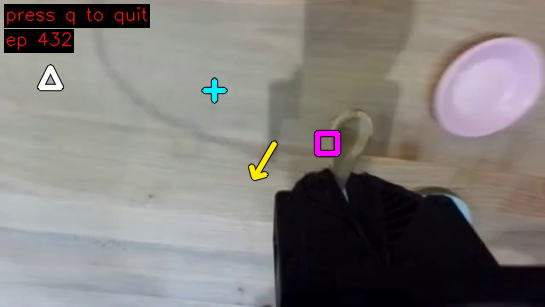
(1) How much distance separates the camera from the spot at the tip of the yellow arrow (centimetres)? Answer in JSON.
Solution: {"result_cm": 29.9}
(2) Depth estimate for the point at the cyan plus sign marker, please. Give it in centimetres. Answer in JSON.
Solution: {"result_cm": 25.7}
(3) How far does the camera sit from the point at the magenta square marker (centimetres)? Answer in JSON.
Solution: {"result_cm": 28.0}
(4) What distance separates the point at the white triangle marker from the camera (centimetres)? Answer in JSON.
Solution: {"result_cm": 25.4}
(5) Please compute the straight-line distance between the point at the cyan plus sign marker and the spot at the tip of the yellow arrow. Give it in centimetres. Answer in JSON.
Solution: {"result_cm": 9.2}
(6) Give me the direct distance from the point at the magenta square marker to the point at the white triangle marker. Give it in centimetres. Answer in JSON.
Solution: {"result_cm": 24.0}
